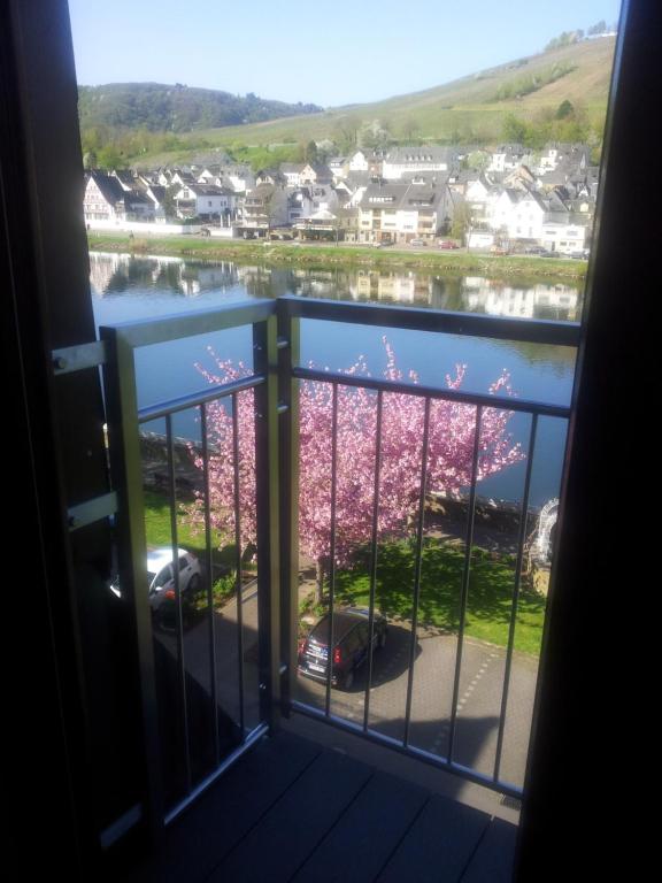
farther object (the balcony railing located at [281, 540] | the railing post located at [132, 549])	the balcony railing
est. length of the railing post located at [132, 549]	3 ft
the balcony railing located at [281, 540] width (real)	4 ft
